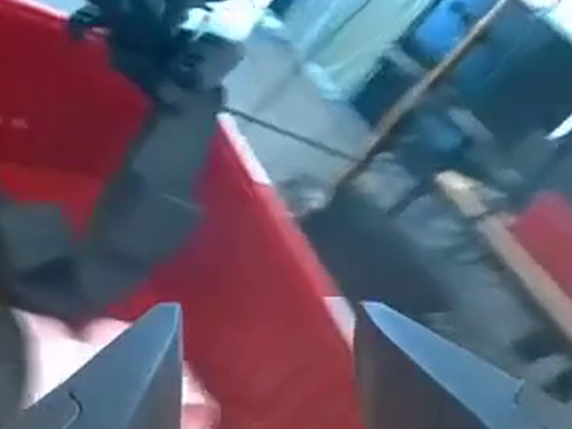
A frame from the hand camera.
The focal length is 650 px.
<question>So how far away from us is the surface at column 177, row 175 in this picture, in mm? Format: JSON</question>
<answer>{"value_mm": 570}</answer>
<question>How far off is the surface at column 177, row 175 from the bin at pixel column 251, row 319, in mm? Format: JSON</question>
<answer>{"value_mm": 168}</answer>
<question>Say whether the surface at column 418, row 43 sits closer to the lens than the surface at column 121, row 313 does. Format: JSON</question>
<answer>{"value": false}</answer>
